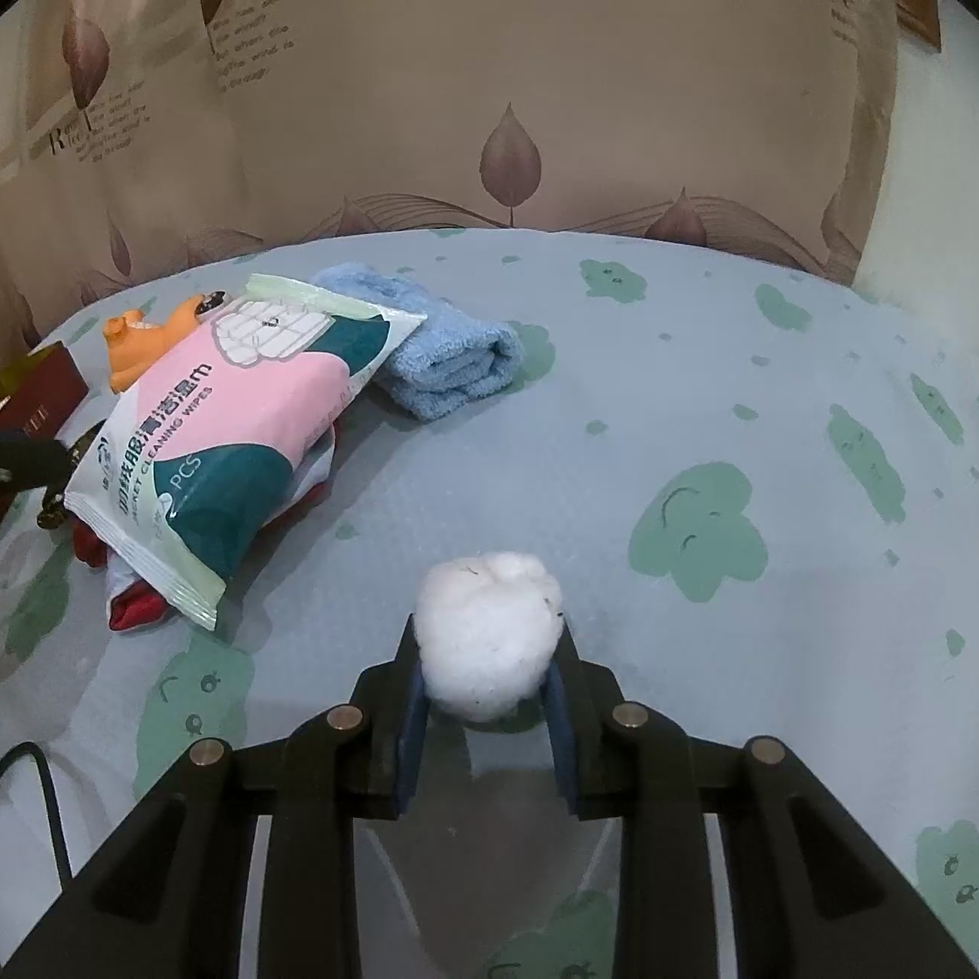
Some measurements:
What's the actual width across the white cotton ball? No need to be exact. About 32 millimeters across.
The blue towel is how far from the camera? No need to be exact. The camera is 172 millimeters from the blue towel.
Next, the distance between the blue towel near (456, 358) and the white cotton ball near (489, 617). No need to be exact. Roughly 111 millimeters.
